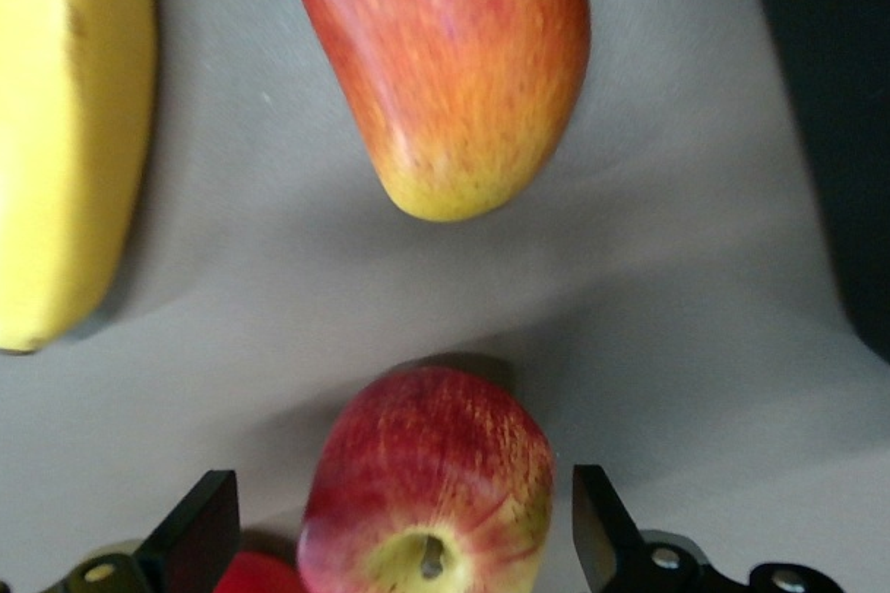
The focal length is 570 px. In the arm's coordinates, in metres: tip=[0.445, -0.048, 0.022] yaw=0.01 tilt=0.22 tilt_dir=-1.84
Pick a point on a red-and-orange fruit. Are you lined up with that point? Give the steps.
Red-and-orange fruit: pixel (447, 48)
Spot straight below the gripper: (408, 480)
Gap right in the image: about 0.015 m
Gap up in the image: about 0.116 m
Image right, in the arm's axes = (cos(yaw), sin(yaw)) = (cos(0.01), sin(0.01)) = (1.000, 0.010)
Image up, in the arm's axes = (-sin(yaw), cos(yaw)) = (-0.010, 1.000)
Move = gap right * image right + gap up * image up = 0.015 * (1.000, 0.010) + 0.116 * (-0.010, 1.000) = (0.014, 0.116) m
New position = tip + move = (0.445, -0.048) + (0.014, 0.116) = (0.459, 0.068) m
Distance to move = sqrt(0.014^2 + 0.116^2) = 0.117 m
Lined up (within 0.02 m)? 0.117 >= 0.02, so no
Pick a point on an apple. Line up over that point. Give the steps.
Apple: pixel (427, 495)
Spot straight below the gripper: (408, 480)
Gap right in the image: about 0.008 m
Gap up in the image: about 0.016 m, after correcting for the viewing angle (in raw pixels, the point is below the landing spot)
Image right, in the arm's axes = (cos(yaw), sin(yaw)) = (cos(0.01), sin(0.01)) = (1.000, 0.010)
Image up, in the arm's axes = (-sin(yaw), cos(yaw)) = (-0.010, 1.000)
Move = gap right * image right + gap up * image up = 0.008 * (1.000, 0.010) + 0.016 * (-0.010, 1.000) = (0.008, 0.016) m
New position = tip + move = (0.445, -0.048) + (0.008, 0.016) = (0.453, -0.032) m
Distance to move = sqrt(0.008^2 + 0.016^2) = 0.018 m
Lined up before moving (within 0.02 m)? 0.018 < 0.02, so yes
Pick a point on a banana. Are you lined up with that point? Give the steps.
Banana: pixel (53, 114)
Spot straight below the gripper: (408, 480)
Gap right in the image: about -0.082 m
Gap up in the image: about 0.105 m
Image right, in the arm's axes = (cos(yaw), sin(yaw)) = (cos(0.01), sin(0.01)) = (1.000, 0.010)
Image up, in the arm's axes = (-sin(yaw), cos(yaw)) = (-0.010, 1.000)
Move = gap right * image right + gap up * image up = -0.082 * (1.000, 0.010) + 0.105 * (-0.010, 1.000) = (-0.083, 0.104) m
New position = tip + move = (0.445, -0.048) + (-0.083, 0.104) = (0.362, 0.056) m
Distance to move = sqrt((-0.083)^2 + 0.104^2) = 0.133 m
Lined up (within 0.02 m)? 0.133 >= 0.02, so no
